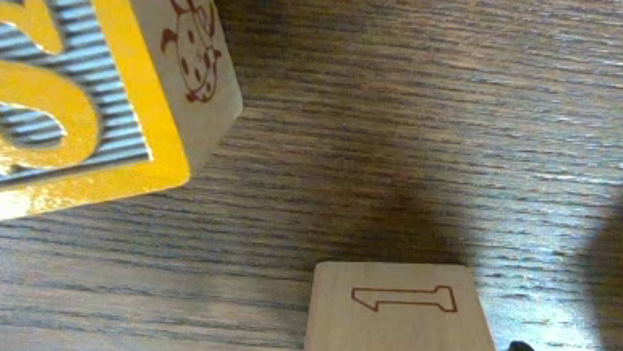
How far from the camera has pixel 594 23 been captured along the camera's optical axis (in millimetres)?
80

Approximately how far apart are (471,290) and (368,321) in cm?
2.1

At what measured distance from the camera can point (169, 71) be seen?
0.202ft

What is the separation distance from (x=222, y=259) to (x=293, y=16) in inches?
1.89

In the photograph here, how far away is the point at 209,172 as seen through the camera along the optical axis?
3.80 inches

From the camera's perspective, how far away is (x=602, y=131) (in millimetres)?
86

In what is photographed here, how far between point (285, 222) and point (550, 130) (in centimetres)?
5.0

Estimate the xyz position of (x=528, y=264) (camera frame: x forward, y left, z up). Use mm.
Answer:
(98, -42, -17)

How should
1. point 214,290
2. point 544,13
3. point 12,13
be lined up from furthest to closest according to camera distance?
point 214,290
point 544,13
point 12,13

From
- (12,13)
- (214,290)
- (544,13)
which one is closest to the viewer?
(12,13)

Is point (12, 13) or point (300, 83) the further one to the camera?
point (300, 83)

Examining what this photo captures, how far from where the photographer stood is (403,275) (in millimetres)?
95

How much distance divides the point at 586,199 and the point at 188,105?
2.80 inches

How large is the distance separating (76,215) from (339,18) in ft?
0.201

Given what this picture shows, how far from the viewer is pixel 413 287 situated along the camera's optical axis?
3.60 inches

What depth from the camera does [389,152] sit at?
0.092 metres

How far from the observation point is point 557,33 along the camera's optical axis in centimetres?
8.1

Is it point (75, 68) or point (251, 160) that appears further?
point (251, 160)

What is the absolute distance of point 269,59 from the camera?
0.087m

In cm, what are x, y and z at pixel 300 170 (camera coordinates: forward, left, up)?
(9.5, 0.2, 0.1)

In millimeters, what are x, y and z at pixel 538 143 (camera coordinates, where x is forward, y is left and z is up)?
(88, -39, 6)

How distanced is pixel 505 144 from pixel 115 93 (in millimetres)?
62

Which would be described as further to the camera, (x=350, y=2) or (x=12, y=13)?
(x=350, y=2)
